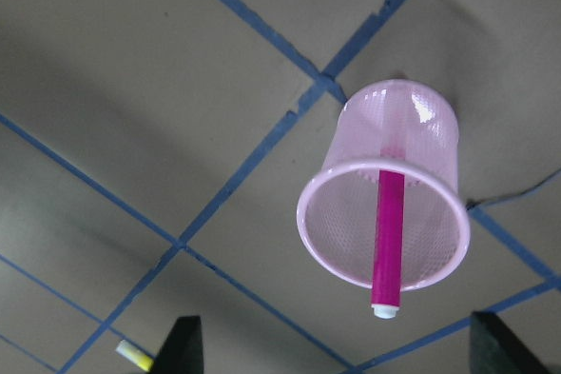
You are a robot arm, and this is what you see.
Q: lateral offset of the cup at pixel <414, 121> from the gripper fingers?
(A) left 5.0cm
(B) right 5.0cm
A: (B)
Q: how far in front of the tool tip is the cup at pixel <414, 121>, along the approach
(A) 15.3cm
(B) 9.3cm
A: (B)
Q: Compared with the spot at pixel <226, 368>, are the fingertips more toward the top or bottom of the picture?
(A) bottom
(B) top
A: (B)
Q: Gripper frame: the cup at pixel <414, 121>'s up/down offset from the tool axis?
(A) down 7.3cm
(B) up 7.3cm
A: (B)
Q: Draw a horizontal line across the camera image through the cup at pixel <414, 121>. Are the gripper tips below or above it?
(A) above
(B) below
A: (B)
